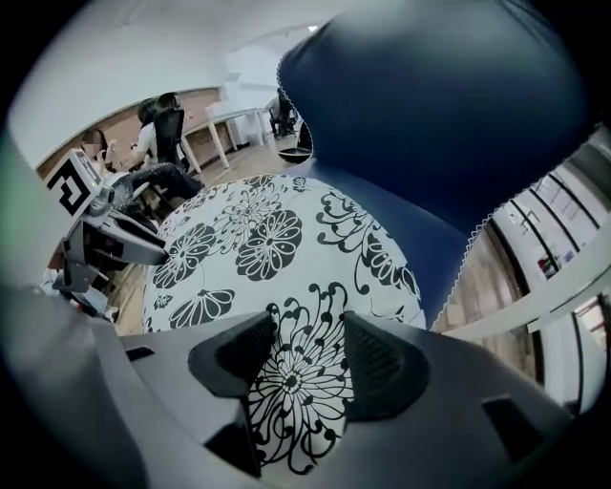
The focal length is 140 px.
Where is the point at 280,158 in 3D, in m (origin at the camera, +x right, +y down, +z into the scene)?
(-0.383, -1.204, 1.867)

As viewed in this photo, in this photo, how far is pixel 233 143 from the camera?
8.754 feet

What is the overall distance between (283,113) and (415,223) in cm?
347.0

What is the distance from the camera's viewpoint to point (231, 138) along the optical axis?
258.3 centimetres

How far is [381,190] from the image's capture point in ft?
0.732

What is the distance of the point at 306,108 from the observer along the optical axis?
0.244 meters

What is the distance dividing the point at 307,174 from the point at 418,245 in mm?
255

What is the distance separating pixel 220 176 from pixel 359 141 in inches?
83.92

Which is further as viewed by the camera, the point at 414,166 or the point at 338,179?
the point at 338,179

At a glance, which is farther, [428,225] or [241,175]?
[241,175]

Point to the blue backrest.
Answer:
(438, 104)

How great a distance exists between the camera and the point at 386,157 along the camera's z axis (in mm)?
195

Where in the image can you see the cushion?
(257, 239)

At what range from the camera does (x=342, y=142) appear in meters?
0.243

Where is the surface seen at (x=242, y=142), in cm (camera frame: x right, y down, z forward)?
(-146.2, -227.3, 274.2)

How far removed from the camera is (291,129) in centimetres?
287.4

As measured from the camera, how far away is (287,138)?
2.942 metres

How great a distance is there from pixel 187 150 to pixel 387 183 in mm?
2807
